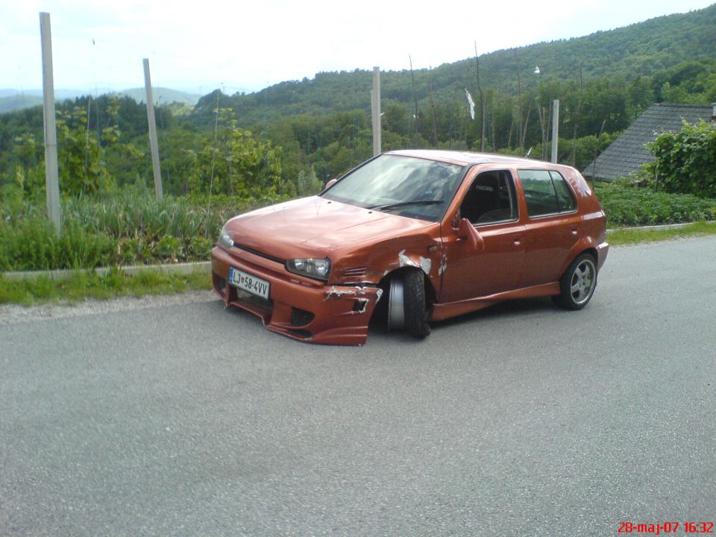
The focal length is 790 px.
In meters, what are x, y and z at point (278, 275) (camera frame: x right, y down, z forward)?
(-0.63, 0.06, 6.31)

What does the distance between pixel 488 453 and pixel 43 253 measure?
16.4 ft

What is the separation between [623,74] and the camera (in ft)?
133

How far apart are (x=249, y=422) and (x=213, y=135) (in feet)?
24.5

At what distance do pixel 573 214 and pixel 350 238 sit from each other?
9.62 ft

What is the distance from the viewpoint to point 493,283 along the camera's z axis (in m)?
7.37

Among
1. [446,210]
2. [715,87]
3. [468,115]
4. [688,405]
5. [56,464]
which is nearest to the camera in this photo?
[56,464]

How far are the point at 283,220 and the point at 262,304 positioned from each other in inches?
31.6

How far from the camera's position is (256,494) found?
12.8 feet

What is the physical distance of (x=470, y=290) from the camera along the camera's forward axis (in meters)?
7.16

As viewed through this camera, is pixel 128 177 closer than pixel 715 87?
Yes

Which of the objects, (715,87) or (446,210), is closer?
(446,210)

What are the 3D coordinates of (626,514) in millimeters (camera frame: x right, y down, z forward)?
(1374, 1256, 4047)

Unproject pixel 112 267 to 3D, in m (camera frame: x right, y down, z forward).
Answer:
(-2.39, -0.01, 7.71)

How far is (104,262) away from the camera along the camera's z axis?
7949 millimetres

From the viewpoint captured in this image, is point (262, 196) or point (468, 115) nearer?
point (262, 196)

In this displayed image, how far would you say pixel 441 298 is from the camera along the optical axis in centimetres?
693

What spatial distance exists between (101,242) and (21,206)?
4.21 feet

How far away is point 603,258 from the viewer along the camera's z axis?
8.64 metres

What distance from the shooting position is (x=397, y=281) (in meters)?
6.62

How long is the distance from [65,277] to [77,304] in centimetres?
72

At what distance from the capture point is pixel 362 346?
252 inches

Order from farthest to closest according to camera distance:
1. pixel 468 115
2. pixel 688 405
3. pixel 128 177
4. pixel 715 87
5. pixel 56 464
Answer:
pixel 715 87, pixel 468 115, pixel 128 177, pixel 688 405, pixel 56 464
